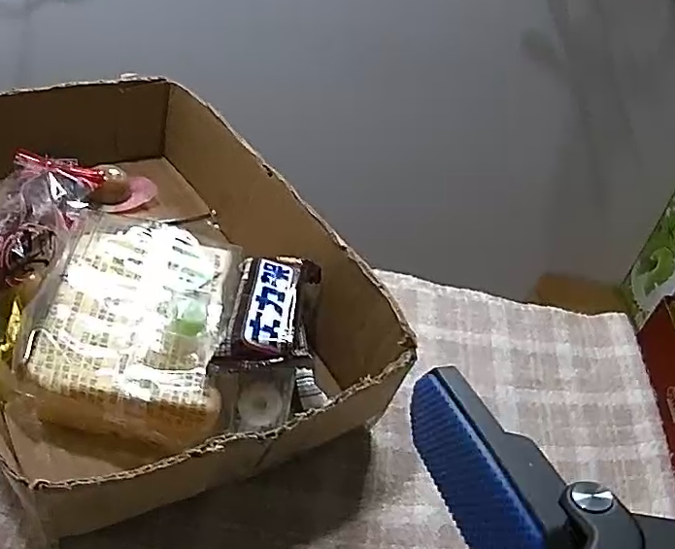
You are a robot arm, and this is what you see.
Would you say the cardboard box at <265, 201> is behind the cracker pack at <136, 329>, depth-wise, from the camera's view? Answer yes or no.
Yes.
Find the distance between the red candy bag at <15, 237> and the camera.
23.8 cm.
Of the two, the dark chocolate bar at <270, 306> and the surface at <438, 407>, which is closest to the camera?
The surface at <438, 407>.
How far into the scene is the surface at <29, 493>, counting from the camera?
15.2 cm.
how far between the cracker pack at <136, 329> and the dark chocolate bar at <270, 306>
5.6 cm.
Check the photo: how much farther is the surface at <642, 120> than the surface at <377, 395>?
45.1 cm.
